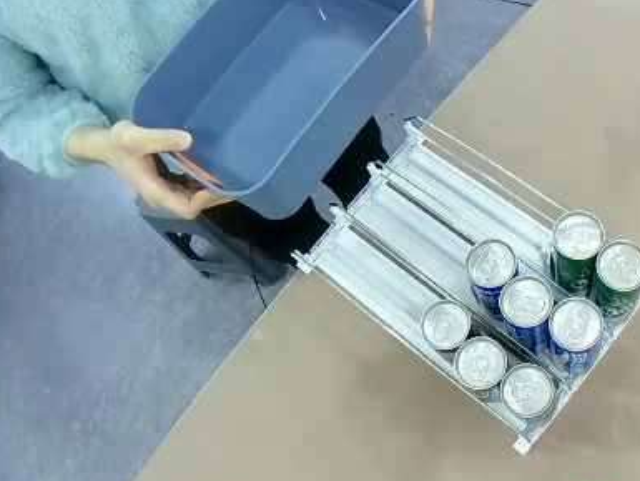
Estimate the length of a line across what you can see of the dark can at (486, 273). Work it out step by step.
Physical span ≈ 4.5 cm
Endpoints: (465, 265), (507, 282)
Span in pixels = √((507 - 465)² + (282 - 265)²) = 45 px
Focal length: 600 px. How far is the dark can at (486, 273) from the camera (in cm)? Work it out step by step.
Distance = focal length · physical span / span in pixels = 600 · 4.5 / 45 = 60.0 cm
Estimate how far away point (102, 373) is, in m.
1.857
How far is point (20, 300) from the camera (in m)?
2.039
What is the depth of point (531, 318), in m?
0.556
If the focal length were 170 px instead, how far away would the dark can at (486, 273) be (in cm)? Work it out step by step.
Distance = focal length · physical span / span in pixels = 170 · 4.5 / 45 = 17.0 cm
